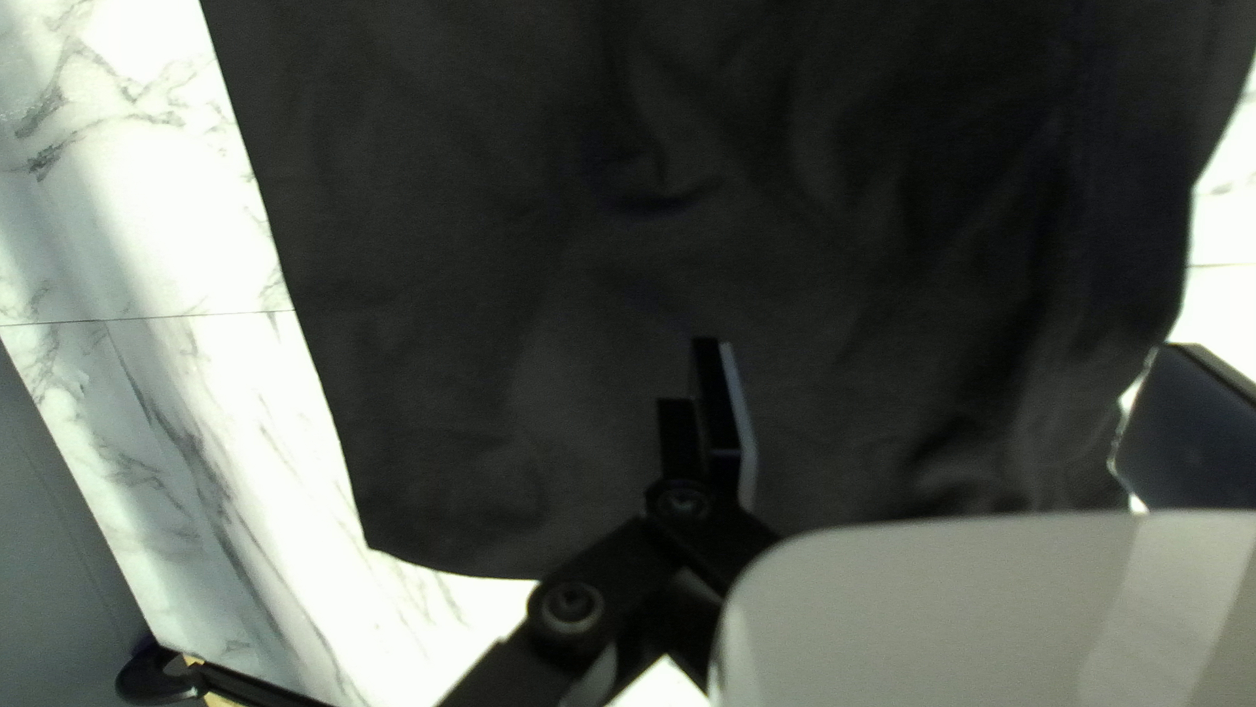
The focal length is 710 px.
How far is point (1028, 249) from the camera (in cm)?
19.4
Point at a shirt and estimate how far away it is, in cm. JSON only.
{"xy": [811, 236], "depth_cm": 22.0}
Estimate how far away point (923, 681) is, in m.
0.06
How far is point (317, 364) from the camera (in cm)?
35.9
